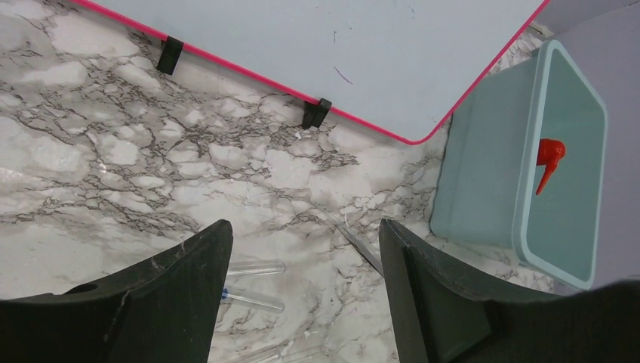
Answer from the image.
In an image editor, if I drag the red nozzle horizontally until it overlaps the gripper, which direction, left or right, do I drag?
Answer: left
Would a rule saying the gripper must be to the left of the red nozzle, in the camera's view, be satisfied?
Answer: yes
